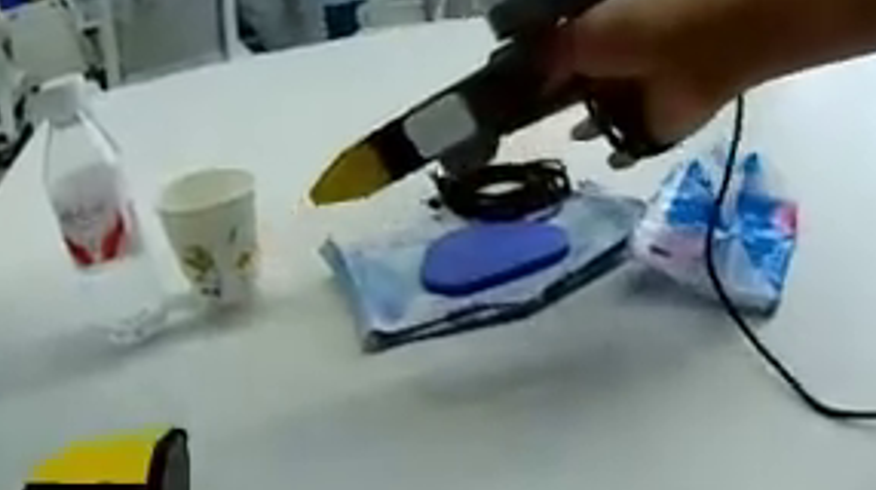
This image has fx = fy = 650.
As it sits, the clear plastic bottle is 161 mm tall.
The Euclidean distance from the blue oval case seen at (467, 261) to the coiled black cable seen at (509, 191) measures 99 mm.
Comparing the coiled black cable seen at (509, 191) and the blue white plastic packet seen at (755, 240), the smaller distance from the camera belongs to the blue white plastic packet.
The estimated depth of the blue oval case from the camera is 435 mm.
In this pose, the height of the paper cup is 82 mm.
